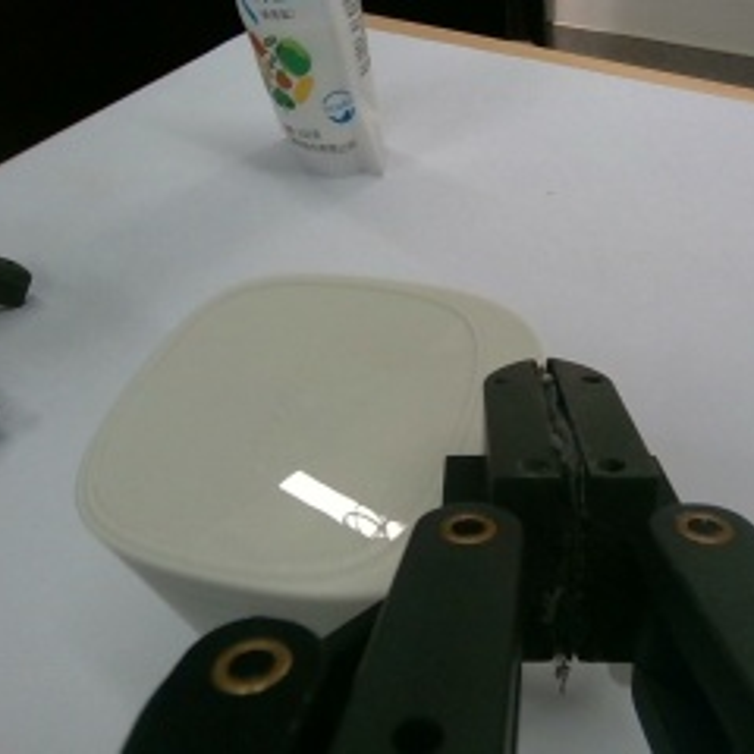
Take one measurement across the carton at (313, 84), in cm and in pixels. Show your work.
Physical span ≈ 5.8 cm
Edges: (267, 91), (373, 77)
Span in the image = √((373 − 267)² + (91 − 77)²) = 107 px
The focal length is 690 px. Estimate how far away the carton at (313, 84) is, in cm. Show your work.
Distance = focal length × physical span / span in the image = 690 × 5.8 / 107 = 37.4 cm
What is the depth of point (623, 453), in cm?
8.4
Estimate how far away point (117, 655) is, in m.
0.225
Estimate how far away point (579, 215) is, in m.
0.349
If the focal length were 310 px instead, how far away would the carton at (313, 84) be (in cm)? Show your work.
Distance = focal length × physical span / span in the image = 310 × 5.8 / 107 = 16.8 cm
